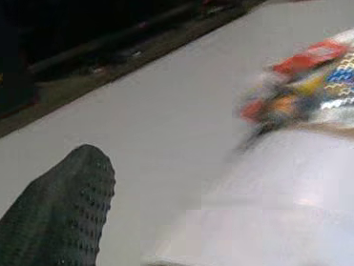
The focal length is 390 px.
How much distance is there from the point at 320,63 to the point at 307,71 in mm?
23

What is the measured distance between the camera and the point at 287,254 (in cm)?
19.9

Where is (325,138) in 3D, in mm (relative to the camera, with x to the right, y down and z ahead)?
(107, 4, 277)

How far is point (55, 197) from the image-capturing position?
7.3 centimetres

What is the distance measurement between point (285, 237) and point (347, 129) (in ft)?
0.381

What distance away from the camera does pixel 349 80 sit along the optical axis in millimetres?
397

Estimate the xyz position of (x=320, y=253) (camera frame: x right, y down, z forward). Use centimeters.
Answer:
(7.3, 6.1, 19.6)

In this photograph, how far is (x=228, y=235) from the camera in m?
0.226

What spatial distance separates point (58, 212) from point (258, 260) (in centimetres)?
15.4

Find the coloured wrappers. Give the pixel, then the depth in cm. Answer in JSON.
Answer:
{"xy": [329, 76], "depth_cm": 41.6}

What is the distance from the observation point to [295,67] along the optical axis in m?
0.476

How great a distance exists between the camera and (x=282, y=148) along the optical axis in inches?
11.26

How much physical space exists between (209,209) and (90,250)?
17.8 cm

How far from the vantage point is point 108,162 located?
10.0 centimetres

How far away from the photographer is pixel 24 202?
0.074 metres
